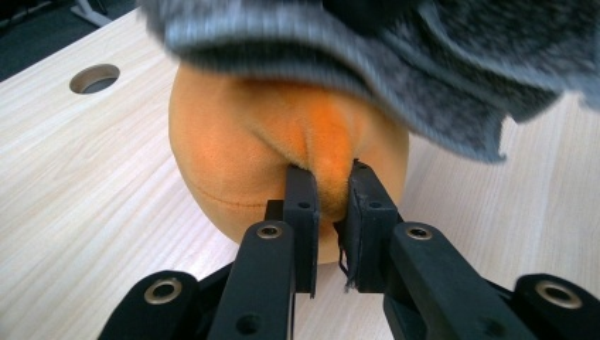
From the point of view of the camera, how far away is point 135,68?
1.067 feet

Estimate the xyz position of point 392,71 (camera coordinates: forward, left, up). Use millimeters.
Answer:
(109, -33, 35)

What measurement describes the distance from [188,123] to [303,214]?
53 mm

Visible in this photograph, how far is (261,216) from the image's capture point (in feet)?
0.369

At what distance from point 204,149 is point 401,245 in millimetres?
66

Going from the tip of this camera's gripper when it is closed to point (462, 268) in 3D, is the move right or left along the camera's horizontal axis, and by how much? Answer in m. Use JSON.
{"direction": "right", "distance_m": 0.023}

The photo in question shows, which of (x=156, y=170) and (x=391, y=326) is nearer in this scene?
(x=391, y=326)

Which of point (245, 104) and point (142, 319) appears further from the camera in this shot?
point (245, 104)

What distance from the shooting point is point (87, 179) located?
0.239 m

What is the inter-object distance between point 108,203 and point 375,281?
0.708 feet

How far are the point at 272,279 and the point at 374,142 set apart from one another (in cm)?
6.8

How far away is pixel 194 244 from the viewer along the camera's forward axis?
204mm

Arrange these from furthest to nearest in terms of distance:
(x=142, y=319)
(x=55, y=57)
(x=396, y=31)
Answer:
(x=55, y=57), (x=396, y=31), (x=142, y=319)

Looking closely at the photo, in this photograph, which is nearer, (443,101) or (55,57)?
(443,101)

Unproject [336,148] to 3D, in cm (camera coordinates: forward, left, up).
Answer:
(9.3, -1.1, 0.7)

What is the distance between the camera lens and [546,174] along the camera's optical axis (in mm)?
227

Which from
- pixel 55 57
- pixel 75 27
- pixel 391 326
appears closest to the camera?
pixel 391 326

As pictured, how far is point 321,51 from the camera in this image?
10.0cm

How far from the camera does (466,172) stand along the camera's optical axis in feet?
0.759

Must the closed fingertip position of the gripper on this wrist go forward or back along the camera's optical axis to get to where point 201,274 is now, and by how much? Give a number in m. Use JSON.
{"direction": "forward", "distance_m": 0.078}

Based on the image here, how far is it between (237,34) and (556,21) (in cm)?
10.3

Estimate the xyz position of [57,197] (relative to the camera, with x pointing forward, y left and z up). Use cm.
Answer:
(23.0, 18.3, -2.1)

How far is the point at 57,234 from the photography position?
0.693 feet

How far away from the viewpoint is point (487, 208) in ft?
0.696

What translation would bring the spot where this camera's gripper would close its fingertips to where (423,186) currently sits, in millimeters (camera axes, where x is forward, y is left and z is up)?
(112, -81, -4)

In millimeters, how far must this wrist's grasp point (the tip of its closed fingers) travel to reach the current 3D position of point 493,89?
78

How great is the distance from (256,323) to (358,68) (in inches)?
3.29
